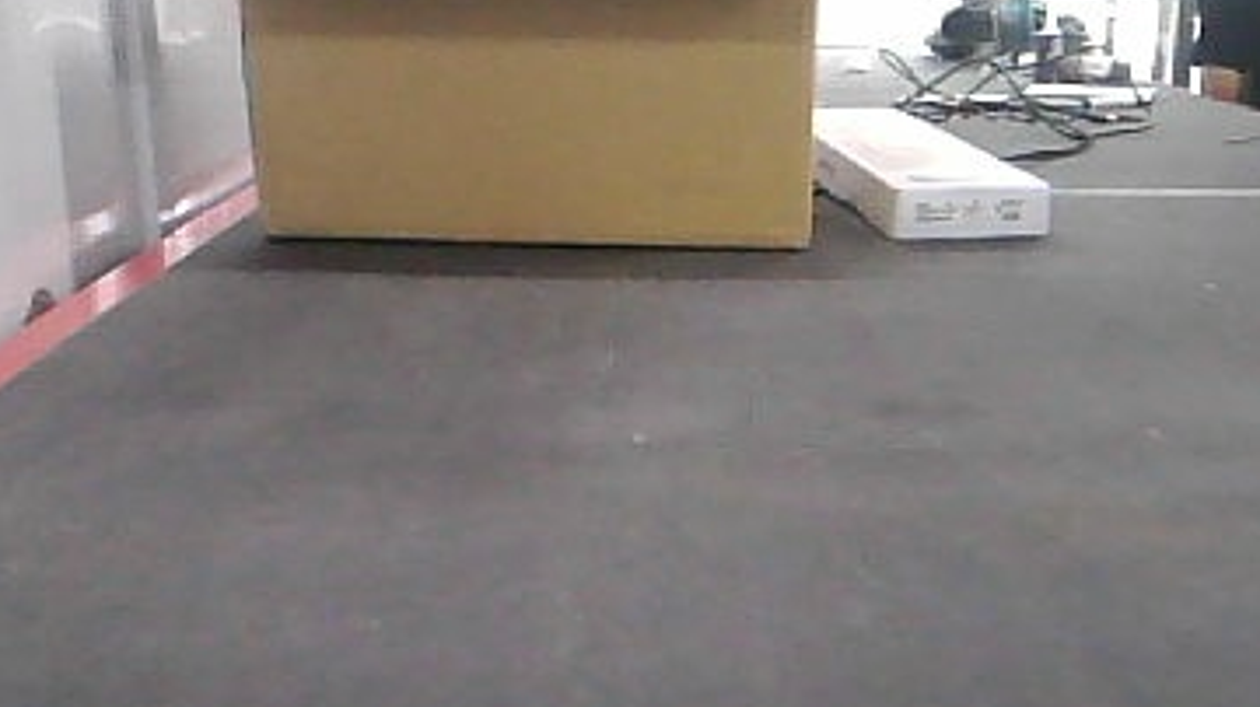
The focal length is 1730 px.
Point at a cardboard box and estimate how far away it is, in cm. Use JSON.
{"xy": [533, 89], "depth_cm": 136.0}
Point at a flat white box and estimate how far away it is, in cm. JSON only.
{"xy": [932, 180], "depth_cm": 147.9}
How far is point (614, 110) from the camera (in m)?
1.366
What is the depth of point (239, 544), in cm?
74.5
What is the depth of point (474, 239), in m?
1.406
